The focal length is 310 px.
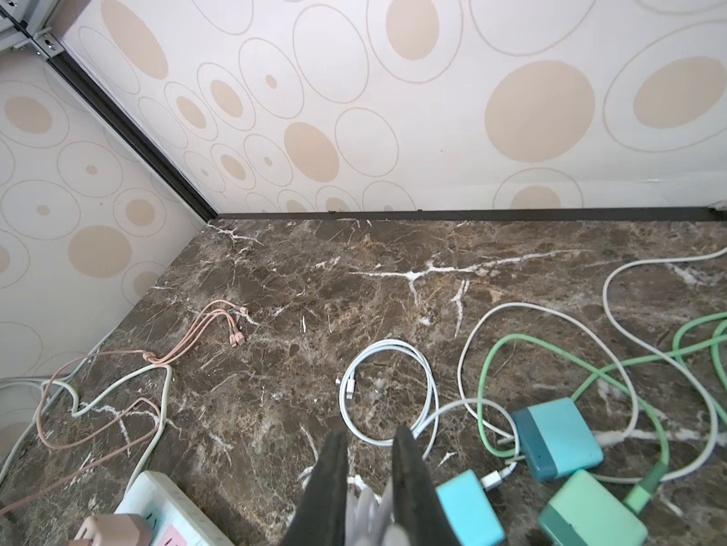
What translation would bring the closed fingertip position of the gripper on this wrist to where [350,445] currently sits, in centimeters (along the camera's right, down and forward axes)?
(-1.4, 10.7, 20.2)

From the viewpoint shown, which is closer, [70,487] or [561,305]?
[561,305]

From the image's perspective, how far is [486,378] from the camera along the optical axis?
0.921ft

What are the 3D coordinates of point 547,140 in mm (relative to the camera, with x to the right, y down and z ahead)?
(206, -139, 335)

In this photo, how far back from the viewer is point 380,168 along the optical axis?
47.1 centimetres

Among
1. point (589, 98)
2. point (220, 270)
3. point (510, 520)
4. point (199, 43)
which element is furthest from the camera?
point (220, 270)

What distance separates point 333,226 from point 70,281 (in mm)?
562

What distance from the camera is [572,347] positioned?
26.4 cm

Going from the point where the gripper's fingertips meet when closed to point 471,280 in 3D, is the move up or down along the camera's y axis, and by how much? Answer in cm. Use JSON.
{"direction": "up", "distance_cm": 4.1}

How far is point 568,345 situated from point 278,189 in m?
0.55

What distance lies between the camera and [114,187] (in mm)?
678

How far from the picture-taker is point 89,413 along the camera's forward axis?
0.51 metres

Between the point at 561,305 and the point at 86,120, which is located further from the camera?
the point at 86,120

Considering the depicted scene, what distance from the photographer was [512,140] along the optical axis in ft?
1.16

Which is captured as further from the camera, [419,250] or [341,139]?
[341,139]

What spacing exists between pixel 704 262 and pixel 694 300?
41 millimetres

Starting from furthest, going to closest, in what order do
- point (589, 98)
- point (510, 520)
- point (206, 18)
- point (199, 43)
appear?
1. point (199, 43)
2. point (206, 18)
3. point (589, 98)
4. point (510, 520)

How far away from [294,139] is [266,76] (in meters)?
0.09

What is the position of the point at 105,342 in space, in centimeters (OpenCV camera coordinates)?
(-51.6, 13.0, 62.5)

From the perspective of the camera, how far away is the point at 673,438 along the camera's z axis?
206 millimetres

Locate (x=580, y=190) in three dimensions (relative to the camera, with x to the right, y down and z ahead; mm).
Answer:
(260, -92, 357)

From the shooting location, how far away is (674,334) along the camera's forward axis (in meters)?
0.24

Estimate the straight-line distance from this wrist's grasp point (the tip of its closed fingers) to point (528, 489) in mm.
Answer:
202

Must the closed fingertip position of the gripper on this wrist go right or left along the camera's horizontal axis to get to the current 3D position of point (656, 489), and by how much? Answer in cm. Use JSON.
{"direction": "right", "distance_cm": 19.1}

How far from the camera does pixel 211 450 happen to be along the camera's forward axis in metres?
0.36

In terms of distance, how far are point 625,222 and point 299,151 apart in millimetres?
462

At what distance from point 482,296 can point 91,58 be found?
0.78 metres
